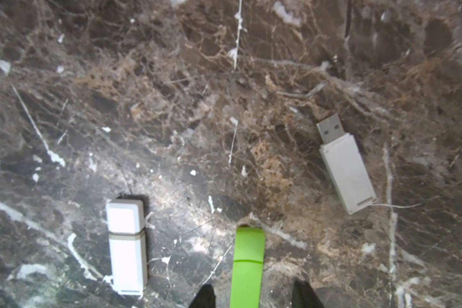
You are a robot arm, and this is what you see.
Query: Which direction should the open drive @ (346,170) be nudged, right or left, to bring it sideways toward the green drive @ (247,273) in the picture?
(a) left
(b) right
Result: a
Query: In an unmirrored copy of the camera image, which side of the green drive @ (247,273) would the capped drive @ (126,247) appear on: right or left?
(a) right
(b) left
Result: b
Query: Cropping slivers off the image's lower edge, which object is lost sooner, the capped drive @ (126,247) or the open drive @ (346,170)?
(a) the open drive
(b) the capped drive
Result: b
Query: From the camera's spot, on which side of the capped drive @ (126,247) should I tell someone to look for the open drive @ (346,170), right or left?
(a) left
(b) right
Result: b
